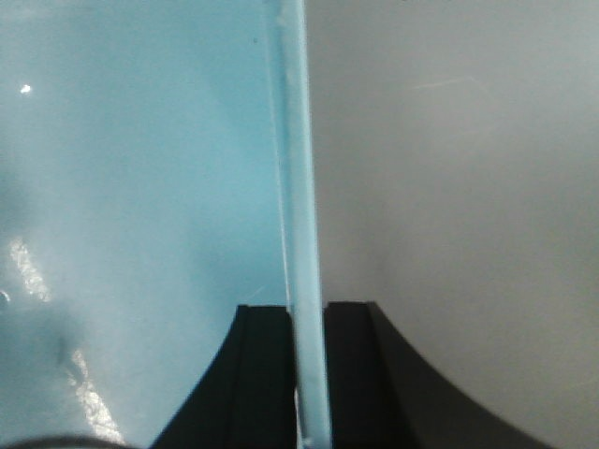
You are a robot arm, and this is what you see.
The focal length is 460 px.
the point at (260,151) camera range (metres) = 0.199
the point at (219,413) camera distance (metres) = 0.078
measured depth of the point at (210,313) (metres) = 0.208
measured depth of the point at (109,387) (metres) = 0.206
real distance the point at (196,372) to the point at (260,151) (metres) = 0.103
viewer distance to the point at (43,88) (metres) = 0.189
